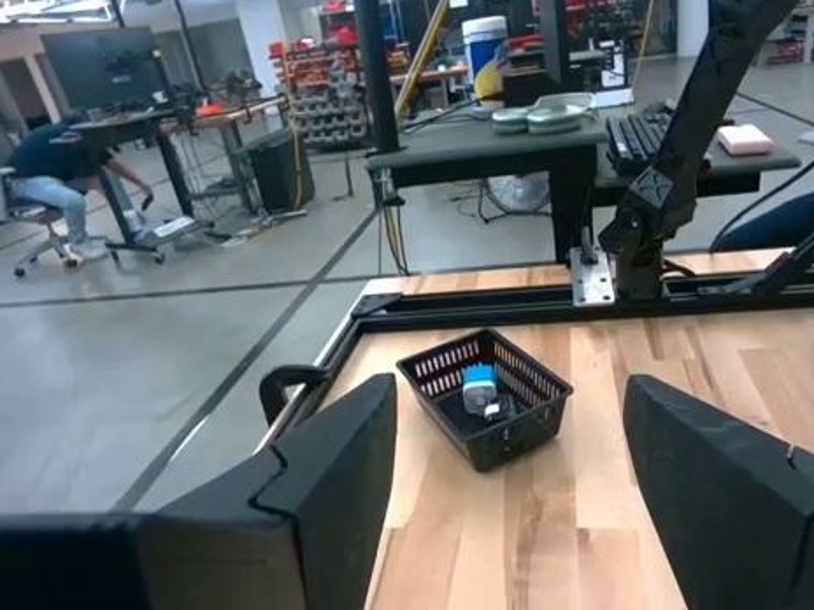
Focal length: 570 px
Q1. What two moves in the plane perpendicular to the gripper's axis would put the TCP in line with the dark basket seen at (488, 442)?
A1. Right 0.5 in, down 9.1 in

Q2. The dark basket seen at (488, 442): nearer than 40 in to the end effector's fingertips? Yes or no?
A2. Yes

